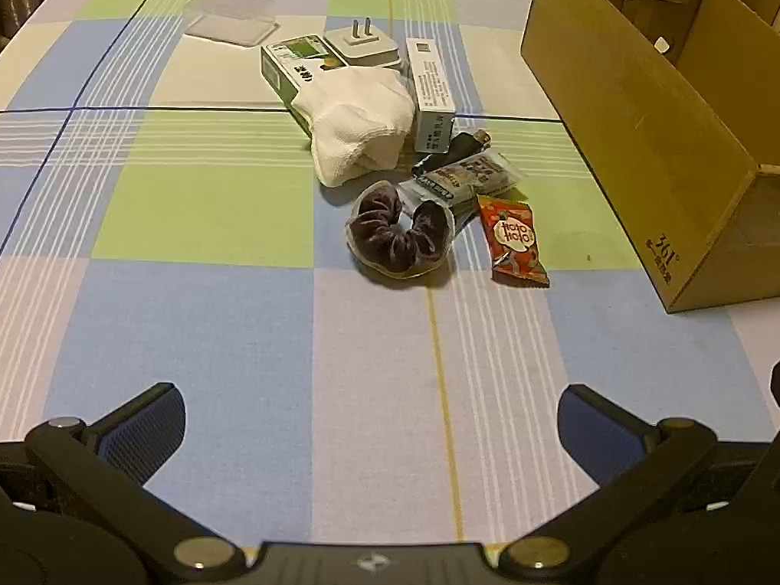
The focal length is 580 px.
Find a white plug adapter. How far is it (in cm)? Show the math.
Position in the image: (362, 45)
Opposite edges: (325, 40), (398, 45)
Span in pixels = sqrt((398 - 325)**2 + (45 - 40)**2) = 73 px
True span ~ 6.4 cm
Distance from the camera = focal length * true span / span in pixels = 580 * 6.4 / 73 = 50.8 cm
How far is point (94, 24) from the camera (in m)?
0.532
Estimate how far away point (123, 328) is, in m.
0.302
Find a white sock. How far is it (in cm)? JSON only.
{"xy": [362, 132], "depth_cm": 36.3}
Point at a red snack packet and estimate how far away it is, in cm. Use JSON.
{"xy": [512, 243], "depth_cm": 35.2}
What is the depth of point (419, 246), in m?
0.325
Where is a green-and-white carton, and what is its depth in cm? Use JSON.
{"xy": [286, 70], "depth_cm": 44.0}
